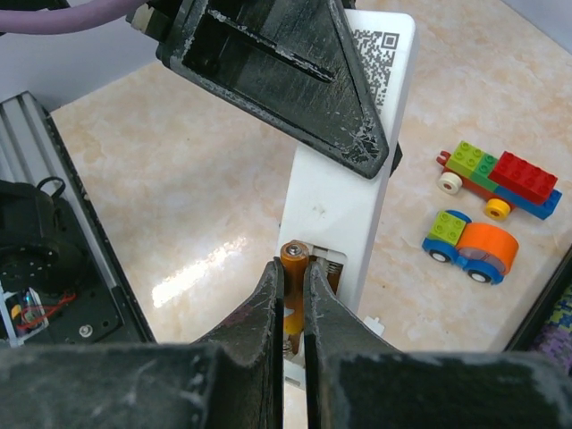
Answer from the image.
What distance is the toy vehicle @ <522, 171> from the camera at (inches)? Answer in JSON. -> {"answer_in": 16.3}
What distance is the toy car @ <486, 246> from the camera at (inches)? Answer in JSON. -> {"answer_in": 15.6}
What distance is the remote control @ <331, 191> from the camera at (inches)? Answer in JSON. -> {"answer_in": 5.6}
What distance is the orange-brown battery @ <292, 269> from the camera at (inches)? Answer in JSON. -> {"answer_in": 5.3}
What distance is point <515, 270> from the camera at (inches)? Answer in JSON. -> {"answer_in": 17.1}
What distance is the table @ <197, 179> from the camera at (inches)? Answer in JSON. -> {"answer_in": 20.6}
